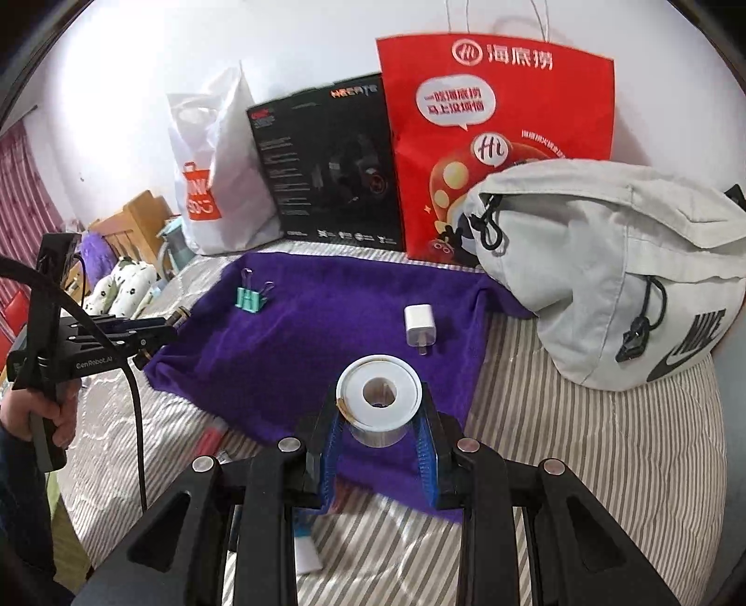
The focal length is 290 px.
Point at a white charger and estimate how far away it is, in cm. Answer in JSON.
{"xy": [418, 316], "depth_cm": 25.9}
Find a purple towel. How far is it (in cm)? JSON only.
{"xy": [265, 369], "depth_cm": 27.5}
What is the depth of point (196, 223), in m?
0.399
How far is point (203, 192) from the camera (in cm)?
34.3
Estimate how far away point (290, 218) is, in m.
0.422
